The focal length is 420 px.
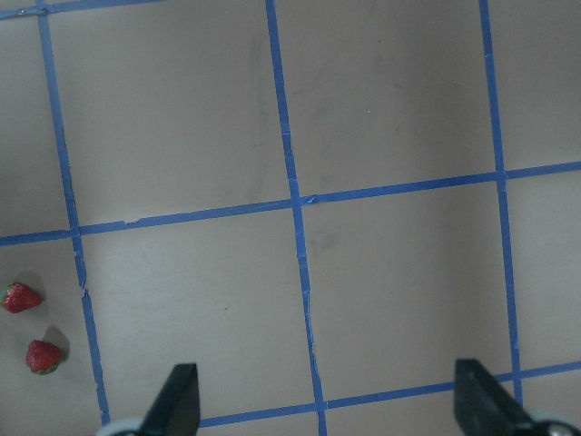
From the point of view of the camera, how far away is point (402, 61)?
46.3cm

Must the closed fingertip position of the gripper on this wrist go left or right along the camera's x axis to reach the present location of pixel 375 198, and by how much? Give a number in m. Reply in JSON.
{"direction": "right", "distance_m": 0.082}

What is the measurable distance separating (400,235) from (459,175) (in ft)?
0.311

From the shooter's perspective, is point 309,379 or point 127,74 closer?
point 127,74

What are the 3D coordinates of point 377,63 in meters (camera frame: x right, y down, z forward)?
(0.093, -0.171, 0.462)

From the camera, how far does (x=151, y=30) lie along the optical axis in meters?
0.447

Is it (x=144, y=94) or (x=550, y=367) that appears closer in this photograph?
(x=144, y=94)

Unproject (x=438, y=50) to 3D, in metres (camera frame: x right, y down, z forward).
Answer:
(0.161, -0.186, 0.465)

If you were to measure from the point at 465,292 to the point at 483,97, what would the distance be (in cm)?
22.3

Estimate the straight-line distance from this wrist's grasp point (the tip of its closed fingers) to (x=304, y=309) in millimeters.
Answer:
323

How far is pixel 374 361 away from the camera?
0.490 m

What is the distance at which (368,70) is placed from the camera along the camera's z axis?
462mm

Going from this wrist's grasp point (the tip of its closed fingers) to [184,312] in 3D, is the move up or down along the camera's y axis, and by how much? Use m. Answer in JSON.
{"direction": "down", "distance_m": 0.046}

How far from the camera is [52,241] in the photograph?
1.505 feet

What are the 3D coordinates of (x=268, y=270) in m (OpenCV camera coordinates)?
(-0.027, 0.057, 0.475)

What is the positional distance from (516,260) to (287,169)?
0.286 m

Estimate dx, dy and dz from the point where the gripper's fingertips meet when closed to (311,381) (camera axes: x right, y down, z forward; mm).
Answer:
(11, 131, 328)

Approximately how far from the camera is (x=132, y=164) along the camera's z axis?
45.7 cm

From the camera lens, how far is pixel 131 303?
1.540ft

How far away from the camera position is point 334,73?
1.512ft

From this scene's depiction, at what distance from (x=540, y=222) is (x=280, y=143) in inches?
12.35

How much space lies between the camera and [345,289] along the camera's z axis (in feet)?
1.579

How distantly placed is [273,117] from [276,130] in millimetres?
14

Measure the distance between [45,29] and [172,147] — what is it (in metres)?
0.179

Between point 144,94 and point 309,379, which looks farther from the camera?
point 309,379
